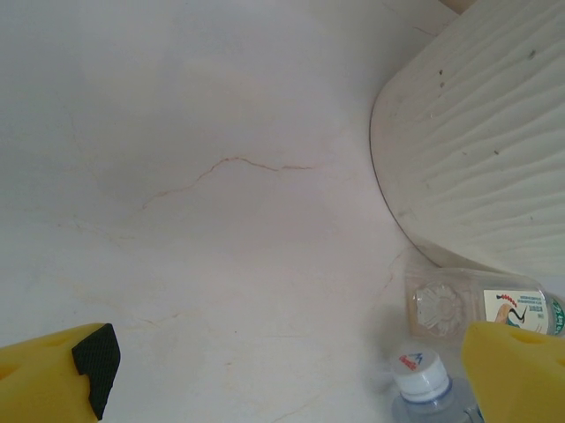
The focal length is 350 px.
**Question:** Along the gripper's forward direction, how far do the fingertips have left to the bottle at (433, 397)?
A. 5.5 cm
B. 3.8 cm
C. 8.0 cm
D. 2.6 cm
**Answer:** C. 8.0 cm

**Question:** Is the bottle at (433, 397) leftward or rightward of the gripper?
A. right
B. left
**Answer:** A. right

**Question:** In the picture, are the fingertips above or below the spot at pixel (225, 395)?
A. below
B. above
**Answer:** B. above

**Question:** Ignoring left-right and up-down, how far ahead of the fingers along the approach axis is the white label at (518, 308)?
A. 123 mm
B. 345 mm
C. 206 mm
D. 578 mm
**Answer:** A. 123 mm

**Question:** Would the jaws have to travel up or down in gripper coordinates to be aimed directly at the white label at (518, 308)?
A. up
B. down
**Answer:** B. down

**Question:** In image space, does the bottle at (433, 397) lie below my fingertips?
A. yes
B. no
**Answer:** A. yes

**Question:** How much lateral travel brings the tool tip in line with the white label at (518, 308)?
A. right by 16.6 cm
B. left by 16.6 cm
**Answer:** A. right by 16.6 cm

